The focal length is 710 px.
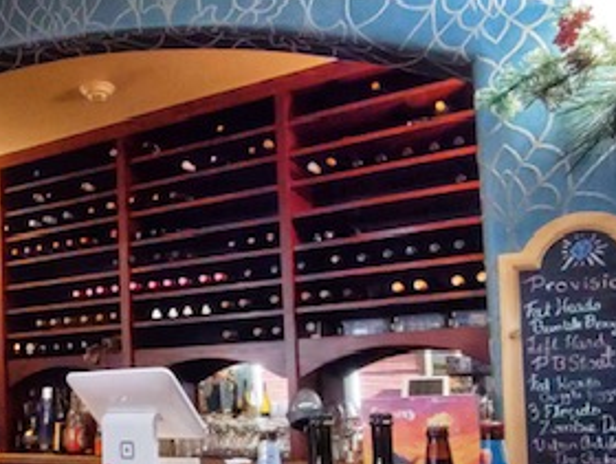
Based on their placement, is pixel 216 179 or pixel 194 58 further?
pixel 216 179

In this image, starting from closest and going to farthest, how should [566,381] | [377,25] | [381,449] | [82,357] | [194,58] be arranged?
[381,449]
[566,381]
[377,25]
[194,58]
[82,357]

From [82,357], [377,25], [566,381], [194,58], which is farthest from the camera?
[82,357]

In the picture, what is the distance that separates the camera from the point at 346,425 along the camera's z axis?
129 inches

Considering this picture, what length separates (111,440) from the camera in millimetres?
1534

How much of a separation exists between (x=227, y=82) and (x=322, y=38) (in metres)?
1.89

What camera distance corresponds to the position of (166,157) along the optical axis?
3899 mm

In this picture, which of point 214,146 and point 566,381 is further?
point 214,146

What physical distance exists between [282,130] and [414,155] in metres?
0.64

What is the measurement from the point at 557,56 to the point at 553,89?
6cm

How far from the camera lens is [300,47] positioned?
196cm

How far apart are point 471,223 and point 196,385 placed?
5.90 ft

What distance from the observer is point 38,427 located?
13.2ft

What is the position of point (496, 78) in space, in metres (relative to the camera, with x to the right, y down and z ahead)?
(0.38, -0.31, 1.61)

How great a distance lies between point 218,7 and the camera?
6.54 feet

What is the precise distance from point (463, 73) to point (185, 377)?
9.20 ft

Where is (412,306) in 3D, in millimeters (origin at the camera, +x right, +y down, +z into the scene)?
(459, 354, 3348)

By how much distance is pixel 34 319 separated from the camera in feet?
14.0

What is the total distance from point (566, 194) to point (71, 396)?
336 cm

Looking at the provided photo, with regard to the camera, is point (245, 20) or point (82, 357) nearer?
point (245, 20)

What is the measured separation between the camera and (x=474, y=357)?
322 cm

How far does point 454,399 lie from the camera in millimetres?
1284

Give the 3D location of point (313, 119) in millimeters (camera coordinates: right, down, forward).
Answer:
(6, -521, 3530)
